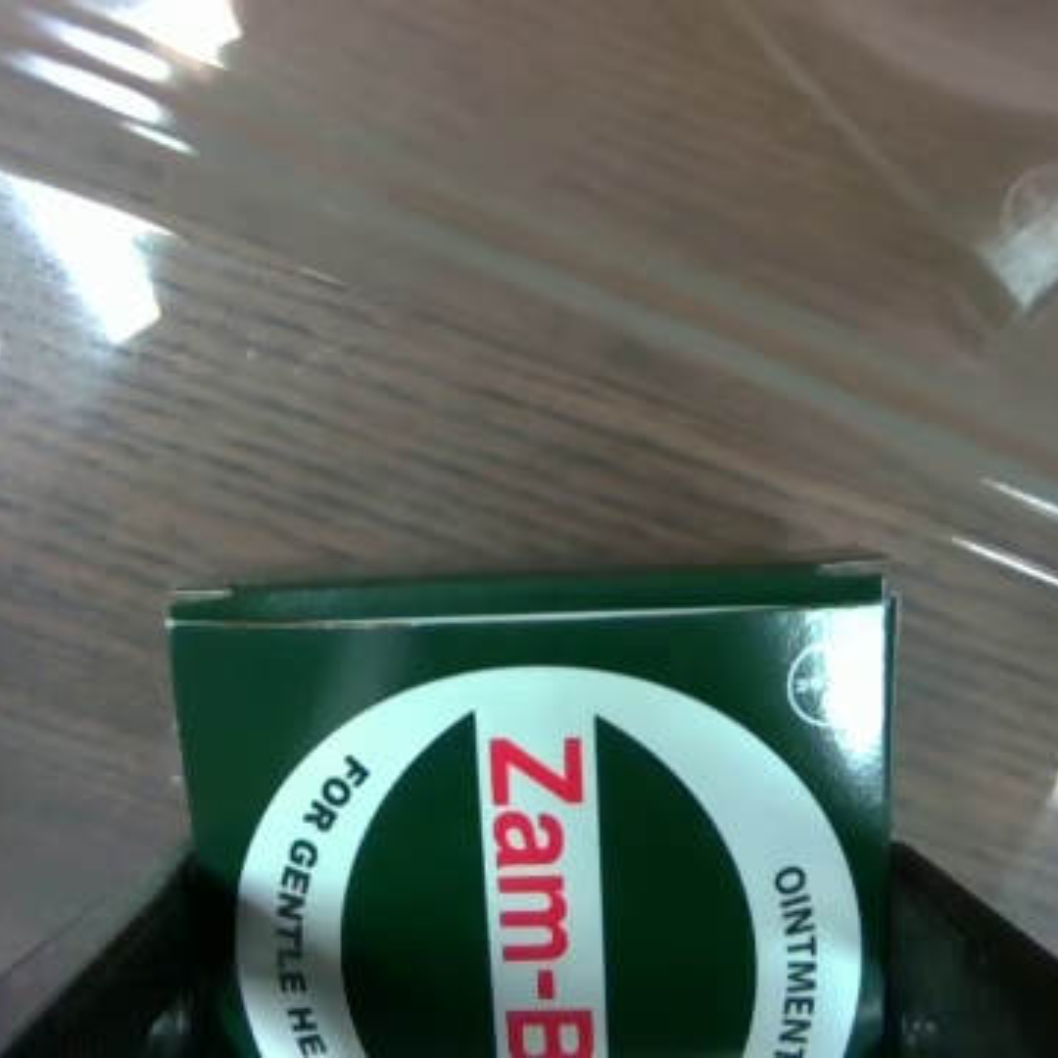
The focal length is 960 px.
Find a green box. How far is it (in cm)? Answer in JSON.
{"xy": [539, 774], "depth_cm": 7.9}
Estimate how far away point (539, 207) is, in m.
0.103
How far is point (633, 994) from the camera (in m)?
0.082
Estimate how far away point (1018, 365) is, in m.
0.104
